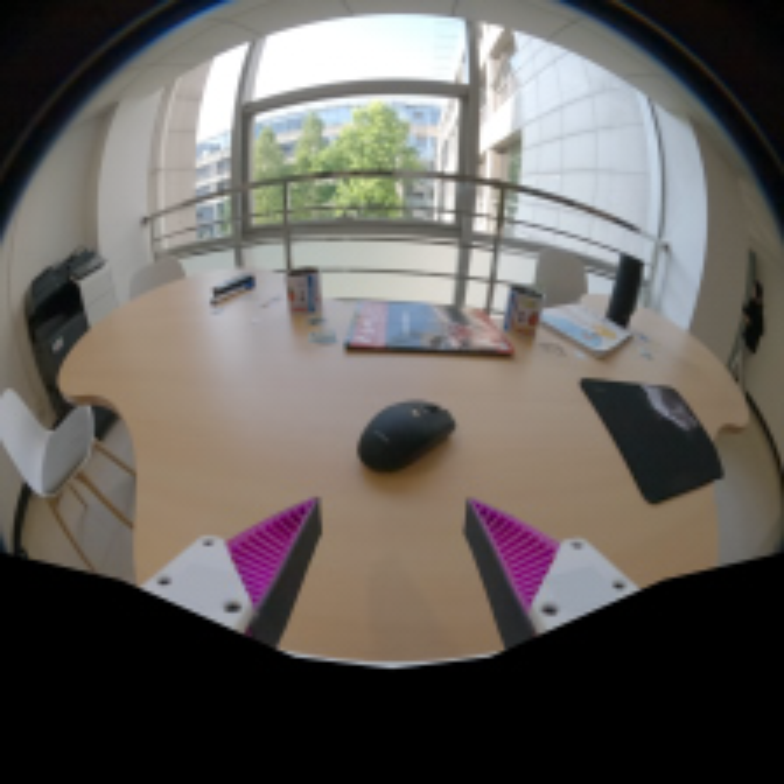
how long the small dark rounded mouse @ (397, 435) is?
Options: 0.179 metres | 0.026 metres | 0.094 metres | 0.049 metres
0.094 metres

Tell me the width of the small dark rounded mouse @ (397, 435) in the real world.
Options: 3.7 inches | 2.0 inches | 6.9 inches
2.0 inches

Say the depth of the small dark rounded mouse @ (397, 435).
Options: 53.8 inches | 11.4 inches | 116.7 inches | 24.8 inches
11.4 inches

